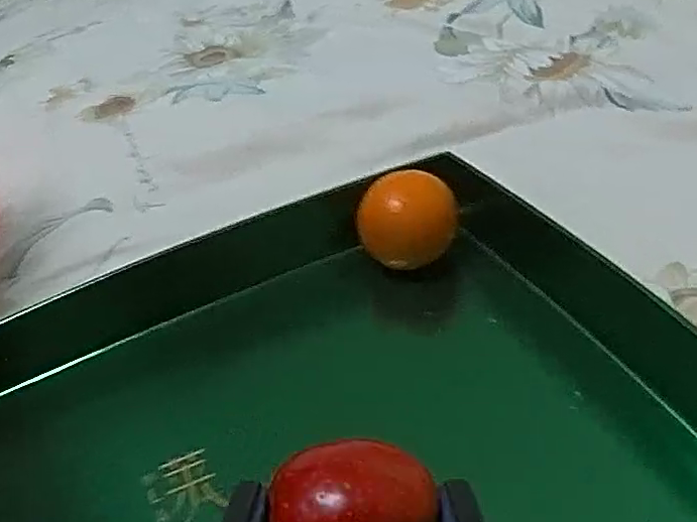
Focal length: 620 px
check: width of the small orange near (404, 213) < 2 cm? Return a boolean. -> False
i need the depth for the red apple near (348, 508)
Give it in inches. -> 4.0 in
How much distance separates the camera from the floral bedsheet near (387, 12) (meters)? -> 0.476 m
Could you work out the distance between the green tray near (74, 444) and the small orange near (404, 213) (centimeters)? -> 15.0 cm
